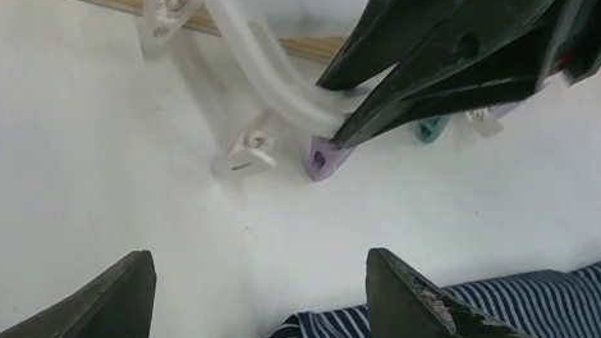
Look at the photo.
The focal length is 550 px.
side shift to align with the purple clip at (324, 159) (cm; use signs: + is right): 3.5
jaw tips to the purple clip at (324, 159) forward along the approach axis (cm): 13.1
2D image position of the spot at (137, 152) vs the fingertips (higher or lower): higher
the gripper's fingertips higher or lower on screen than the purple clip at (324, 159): lower
